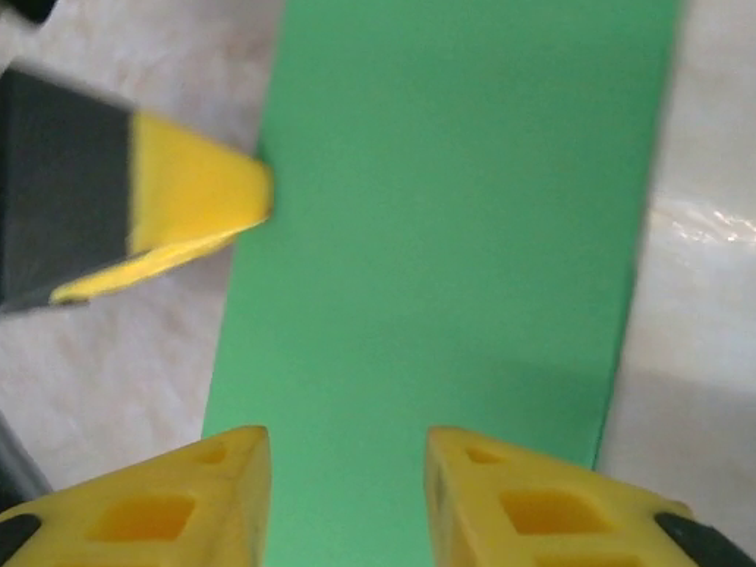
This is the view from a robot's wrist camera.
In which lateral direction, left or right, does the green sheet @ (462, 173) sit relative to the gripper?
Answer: Right
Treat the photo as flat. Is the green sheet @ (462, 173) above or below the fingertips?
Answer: Above
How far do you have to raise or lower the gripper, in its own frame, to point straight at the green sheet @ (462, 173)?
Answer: Up by 0.02 meters
